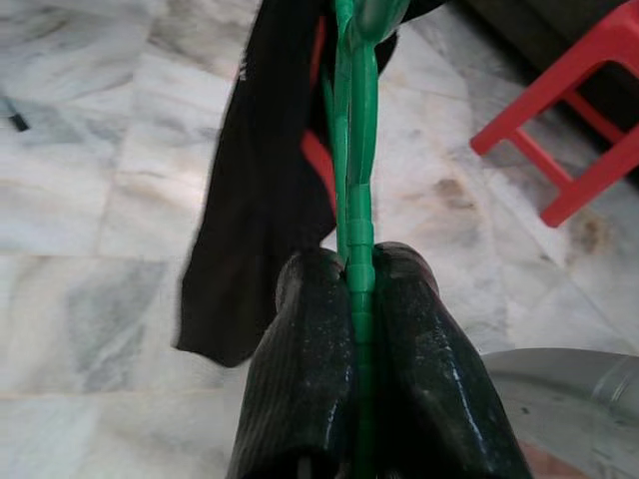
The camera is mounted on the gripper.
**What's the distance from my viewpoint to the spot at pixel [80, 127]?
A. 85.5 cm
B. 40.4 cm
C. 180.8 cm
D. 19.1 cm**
A

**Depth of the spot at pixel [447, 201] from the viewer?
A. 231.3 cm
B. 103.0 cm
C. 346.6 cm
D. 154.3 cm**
B

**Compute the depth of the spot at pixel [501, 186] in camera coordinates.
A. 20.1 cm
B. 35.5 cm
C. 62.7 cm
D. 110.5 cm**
D

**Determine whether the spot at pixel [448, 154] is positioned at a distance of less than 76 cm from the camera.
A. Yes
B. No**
B

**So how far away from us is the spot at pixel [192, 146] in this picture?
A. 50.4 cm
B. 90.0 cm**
B

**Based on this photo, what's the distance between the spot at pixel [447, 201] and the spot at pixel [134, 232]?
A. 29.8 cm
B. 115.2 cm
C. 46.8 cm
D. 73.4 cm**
D

